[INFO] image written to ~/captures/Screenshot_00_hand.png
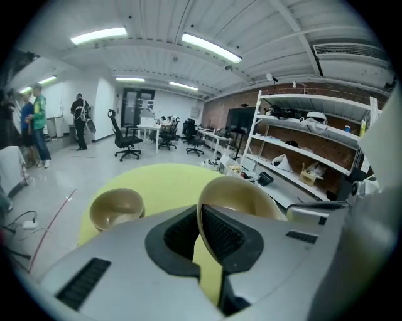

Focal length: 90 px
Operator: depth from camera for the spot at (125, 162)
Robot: Approximately 1.92 metres.
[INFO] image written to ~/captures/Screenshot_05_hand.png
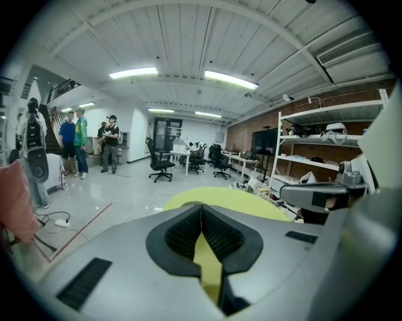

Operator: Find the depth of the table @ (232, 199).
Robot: I'd say 0.54 metres.
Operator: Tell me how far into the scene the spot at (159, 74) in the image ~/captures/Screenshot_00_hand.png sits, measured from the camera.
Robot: Estimated at 3.22 metres.
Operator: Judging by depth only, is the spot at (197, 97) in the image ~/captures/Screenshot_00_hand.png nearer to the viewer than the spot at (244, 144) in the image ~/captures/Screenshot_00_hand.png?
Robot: nope
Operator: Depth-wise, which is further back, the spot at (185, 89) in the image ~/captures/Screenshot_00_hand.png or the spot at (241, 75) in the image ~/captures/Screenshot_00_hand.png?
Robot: The spot at (185, 89) in the image ~/captures/Screenshot_00_hand.png, it's more distant.
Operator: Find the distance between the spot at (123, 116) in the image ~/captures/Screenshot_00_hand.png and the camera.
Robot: Roughly 4.46 metres from the viewpoint.
